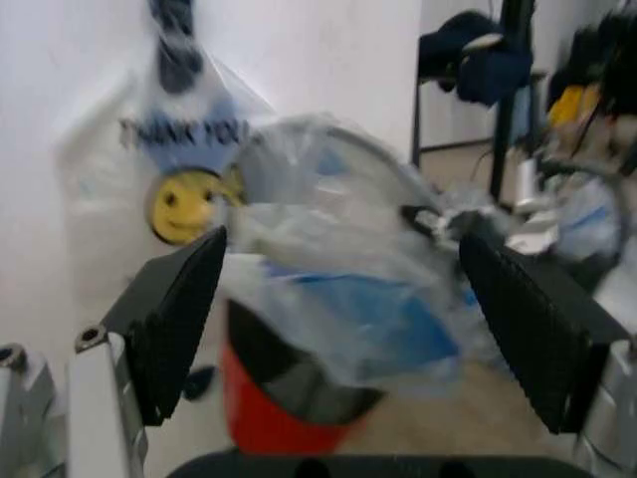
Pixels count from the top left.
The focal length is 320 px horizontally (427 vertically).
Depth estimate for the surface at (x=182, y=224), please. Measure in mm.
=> That's 471 millimetres.
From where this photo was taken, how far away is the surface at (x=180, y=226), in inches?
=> That's 18.5 inches.
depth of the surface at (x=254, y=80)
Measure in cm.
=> Its depth is about 50.0 centimetres.
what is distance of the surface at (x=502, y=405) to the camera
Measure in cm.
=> Maybe 77.1 centimetres.
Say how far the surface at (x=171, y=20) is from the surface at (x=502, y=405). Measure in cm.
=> ~88.3 centimetres
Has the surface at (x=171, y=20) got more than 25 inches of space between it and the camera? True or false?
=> false
